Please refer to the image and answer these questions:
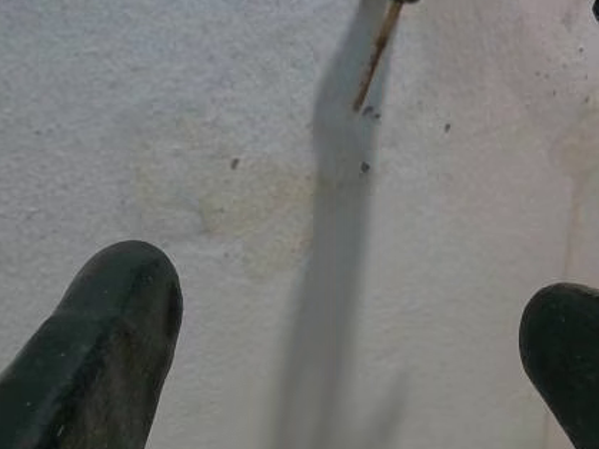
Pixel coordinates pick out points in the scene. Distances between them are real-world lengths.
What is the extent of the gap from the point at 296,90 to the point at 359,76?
0.033 metres

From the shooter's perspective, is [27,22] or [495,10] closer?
[27,22]

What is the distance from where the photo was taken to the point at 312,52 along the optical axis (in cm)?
23.4

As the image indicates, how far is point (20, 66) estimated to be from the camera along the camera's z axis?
0.581ft

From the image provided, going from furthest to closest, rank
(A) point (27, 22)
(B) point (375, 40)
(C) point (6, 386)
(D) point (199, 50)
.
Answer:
1. (B) point (375, 40)
2. (D) point (199, 50)
3. (A) point (27, 22)
4. (C) point (6, 386)

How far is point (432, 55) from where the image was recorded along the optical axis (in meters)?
0.271

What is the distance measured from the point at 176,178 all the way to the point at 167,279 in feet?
0.417

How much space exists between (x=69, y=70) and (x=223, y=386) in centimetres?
14.9

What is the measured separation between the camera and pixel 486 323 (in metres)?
0.372

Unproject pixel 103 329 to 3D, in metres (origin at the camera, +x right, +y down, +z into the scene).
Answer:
(-0.024, 0.013, 0.072)

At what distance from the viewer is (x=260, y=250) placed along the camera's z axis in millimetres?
252

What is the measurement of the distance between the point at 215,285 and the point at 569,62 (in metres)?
0.242

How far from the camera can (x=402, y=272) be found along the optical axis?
310mm

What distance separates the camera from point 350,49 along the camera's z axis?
0.801ft

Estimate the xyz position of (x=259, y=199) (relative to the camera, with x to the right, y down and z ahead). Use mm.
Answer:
(-17, -11, 243)

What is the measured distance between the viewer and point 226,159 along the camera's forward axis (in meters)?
0.228

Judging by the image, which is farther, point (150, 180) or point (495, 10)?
point (495, 10)

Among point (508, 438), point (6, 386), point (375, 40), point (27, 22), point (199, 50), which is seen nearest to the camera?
point (6, 386)

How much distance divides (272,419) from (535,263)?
20.9 cm

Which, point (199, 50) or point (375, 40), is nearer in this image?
point (199, 50)

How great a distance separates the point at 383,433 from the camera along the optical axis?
1.140 feet

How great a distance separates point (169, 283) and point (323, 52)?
0.165 metres

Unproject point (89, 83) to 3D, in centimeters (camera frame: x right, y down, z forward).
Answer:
(-6.7, -4.5, 18.9)
